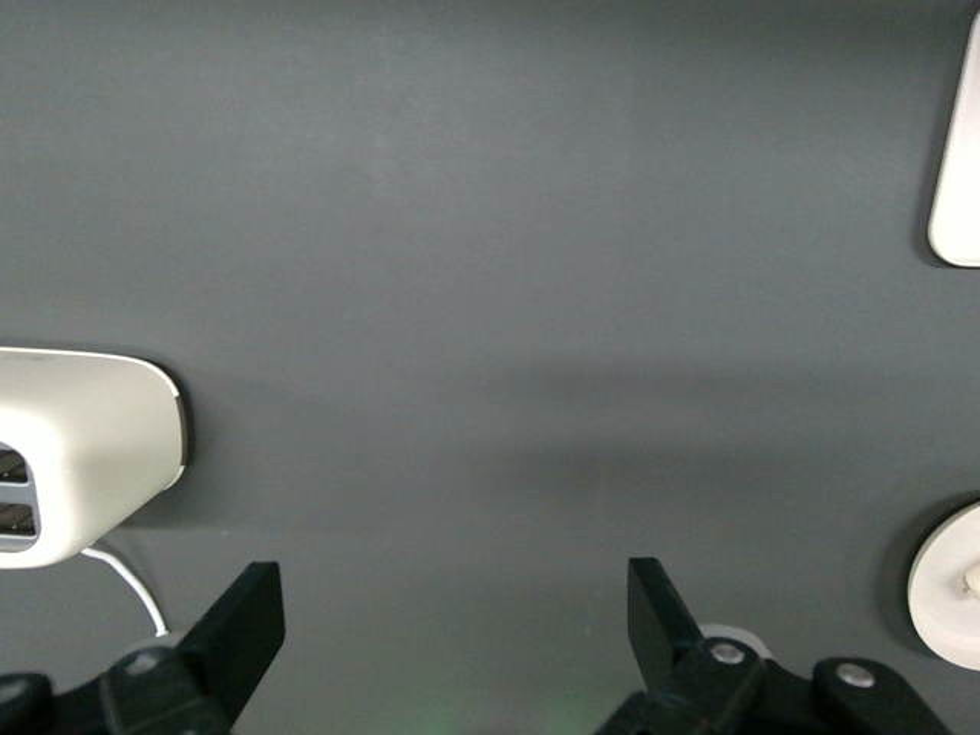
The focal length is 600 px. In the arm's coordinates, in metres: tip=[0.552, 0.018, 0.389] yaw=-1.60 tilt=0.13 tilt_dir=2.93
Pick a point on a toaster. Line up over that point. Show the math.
Toaster: pixel (84, 455)
Going straight down, the gripper lands at: (493, 347)
Offset right in the picture: about -0.291 m
Offset up in the picture: about -0.046 m
Picture right, in the arm's axes = (cos(yaw), sin(yaw)) = (cos(-1.60), sin(-1.60)) = (-0.029, -1.000)
Picture up, in the arm's axes = (-sin(yaw), cos(yaw)) = (1.000, -0.029)
Move = offset right * picture right + offset up * picture up = -0.291 * (-0.029, -1.000) + (-0.046) * (1.000, -0.029) = (-0.038, 0.292) m
Goal = tip + move = (0.552, 0.018) + (-0.038, 0.292) = (0.514, 0.310) m
Length of the move = sqrt((-0.038)^2 + 0.292^2) = 0.294 m
Lined up to begin with (within 0.02 m)? 0.294 >= 0.02, so no
